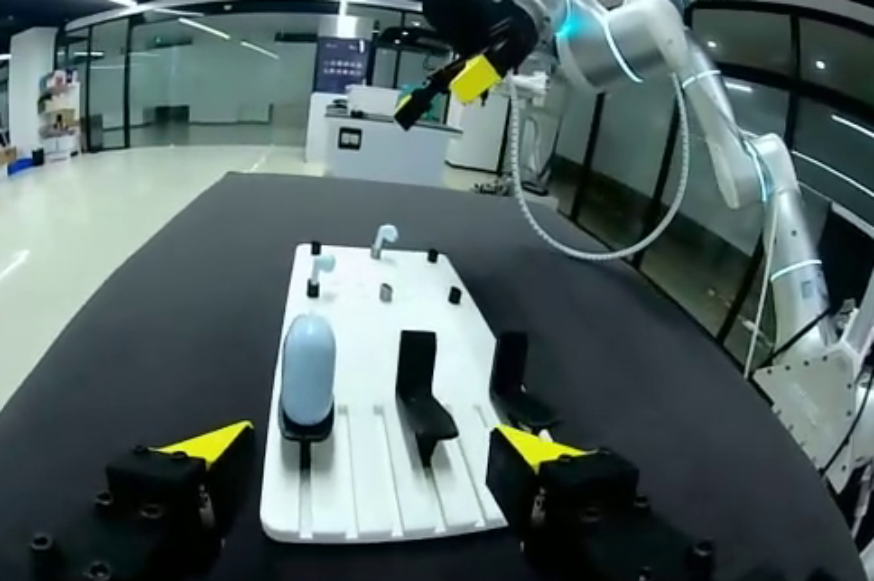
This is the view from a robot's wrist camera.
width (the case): 0.023 m
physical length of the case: 0.058 m
